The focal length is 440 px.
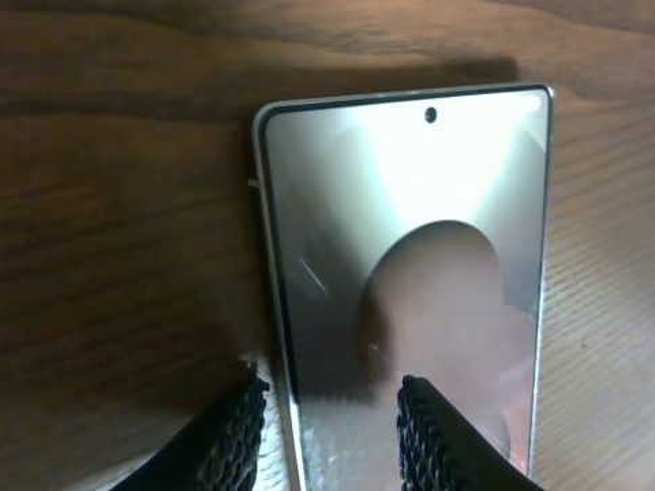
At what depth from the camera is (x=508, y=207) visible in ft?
0.38

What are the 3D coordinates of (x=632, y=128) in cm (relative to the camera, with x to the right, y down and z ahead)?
(10.4, -4.0, 15.0)

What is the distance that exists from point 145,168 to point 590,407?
0.19 m

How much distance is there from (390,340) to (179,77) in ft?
0.24

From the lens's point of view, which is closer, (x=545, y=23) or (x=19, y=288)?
(x=19, y=288)

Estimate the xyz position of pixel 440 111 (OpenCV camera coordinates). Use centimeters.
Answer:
(2.5, -3.0, 9.9)

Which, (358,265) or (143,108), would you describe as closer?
(143,108)

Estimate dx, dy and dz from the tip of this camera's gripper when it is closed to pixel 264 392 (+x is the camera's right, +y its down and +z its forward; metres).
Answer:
(-0.014, -0.001, 0.005)

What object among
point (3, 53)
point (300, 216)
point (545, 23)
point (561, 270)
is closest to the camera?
point (3, 53)

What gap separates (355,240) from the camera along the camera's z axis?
96mm

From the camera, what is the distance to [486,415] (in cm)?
13.5

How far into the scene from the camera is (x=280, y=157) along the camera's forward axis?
0.272 feet

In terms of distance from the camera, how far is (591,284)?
158 mm

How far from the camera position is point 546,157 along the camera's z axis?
0.12 meters

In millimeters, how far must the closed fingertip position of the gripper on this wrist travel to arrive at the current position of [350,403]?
13

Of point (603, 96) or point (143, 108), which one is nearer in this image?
point (143, 108)

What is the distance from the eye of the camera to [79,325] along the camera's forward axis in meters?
0.08

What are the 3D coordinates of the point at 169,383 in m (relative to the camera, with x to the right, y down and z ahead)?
(-0.032, 0.028, 0.089)

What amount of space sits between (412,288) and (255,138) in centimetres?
5.2

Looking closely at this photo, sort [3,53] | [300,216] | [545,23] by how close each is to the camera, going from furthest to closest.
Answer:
[545,23], [300,216], [3,53]

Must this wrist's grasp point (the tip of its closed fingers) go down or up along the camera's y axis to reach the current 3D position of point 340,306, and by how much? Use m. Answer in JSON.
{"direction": "up", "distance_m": 0.021}

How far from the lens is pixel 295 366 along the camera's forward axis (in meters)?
0.10

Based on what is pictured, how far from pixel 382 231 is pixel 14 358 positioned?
73mm

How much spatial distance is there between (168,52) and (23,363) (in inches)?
2.33

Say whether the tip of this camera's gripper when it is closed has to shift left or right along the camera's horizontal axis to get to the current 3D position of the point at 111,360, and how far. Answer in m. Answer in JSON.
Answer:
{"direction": "left", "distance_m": 0.040}

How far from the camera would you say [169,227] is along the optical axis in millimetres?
83

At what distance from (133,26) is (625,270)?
0.18 m
